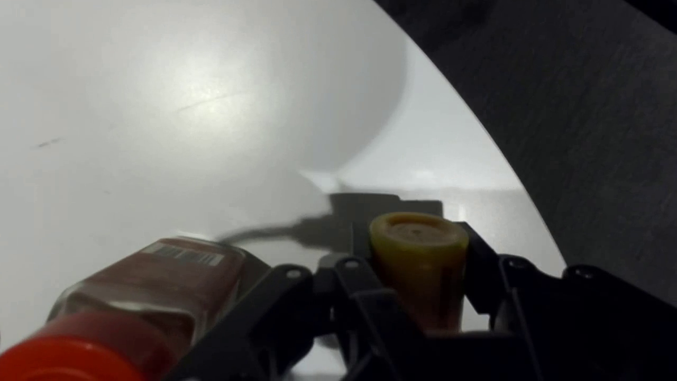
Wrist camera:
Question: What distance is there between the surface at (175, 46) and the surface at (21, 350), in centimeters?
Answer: 14.0

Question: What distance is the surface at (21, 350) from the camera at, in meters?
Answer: 0.088

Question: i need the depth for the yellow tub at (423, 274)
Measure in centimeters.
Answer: 13.4

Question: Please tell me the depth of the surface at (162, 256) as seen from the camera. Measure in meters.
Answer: 0.152

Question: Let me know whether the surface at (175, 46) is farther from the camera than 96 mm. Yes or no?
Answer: yes

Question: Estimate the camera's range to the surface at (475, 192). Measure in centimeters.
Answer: 19.5

